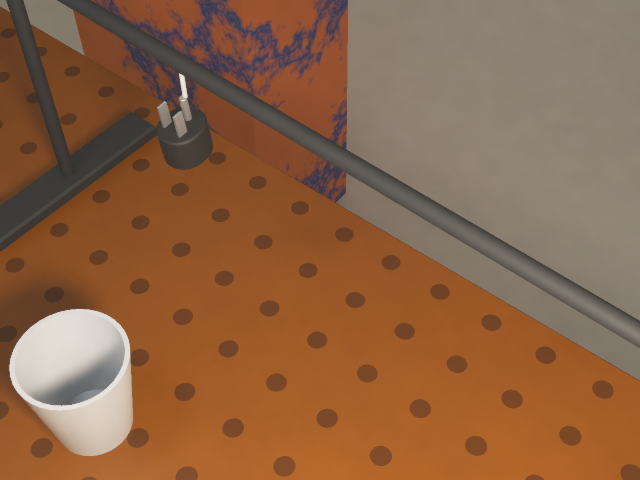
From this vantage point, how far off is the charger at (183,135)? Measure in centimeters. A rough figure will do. Depth: 56 cm.
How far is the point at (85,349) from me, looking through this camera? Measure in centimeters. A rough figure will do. Close to 61 cm.
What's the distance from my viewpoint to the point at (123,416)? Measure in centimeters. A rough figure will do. 60 cm or so.
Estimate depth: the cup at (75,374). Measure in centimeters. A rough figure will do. The camera is 63 cm from the cup at (75,374).
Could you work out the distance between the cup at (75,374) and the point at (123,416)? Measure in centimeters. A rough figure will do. Approximately 5 cm.
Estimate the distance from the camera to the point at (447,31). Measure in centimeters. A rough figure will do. It's 234 cm away.
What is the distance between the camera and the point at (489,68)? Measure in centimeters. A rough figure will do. It's 225 cm away.
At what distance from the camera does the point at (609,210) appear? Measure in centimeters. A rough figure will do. Roughly 197 cm from the viewpoint.
